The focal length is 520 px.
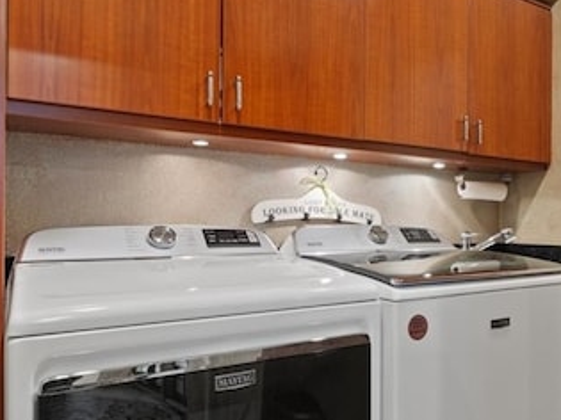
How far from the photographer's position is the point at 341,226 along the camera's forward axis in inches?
75.5

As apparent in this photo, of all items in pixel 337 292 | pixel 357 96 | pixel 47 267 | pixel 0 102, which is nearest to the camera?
pixel 0 102

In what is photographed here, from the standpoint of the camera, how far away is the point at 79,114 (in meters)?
1.50

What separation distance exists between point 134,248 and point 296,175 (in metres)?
0.69

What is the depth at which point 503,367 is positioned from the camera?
128 centimetres

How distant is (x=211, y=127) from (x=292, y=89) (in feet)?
0.94

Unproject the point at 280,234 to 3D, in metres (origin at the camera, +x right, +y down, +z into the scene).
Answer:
(0.01, 0.10, 2.04)

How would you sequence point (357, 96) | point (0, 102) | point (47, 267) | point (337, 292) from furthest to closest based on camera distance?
point (357, 96) > point (47, 267) > point (337, 292) > point (0, 102)

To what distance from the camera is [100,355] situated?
98 cm

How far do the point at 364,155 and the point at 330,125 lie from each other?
0.99ft

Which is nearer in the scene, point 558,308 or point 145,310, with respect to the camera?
point 145,310

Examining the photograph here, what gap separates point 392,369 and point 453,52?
1.36 metres

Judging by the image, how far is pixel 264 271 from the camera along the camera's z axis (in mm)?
1332

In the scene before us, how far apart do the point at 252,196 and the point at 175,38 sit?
0.64m

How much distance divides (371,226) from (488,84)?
2.61 ft

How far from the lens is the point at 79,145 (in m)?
1.81

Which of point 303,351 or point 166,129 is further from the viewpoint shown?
point 166,129

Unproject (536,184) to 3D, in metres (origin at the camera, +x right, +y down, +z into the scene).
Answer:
(1.24, -0.13, 2.34)

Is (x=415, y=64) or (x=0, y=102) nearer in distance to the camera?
(x=0, y=102)

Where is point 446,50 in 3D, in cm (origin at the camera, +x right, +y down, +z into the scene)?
(65, -62, 198)

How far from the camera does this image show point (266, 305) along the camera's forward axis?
110 centimetres

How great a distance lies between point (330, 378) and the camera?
115 centimetres

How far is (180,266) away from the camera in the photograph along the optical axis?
146 cm
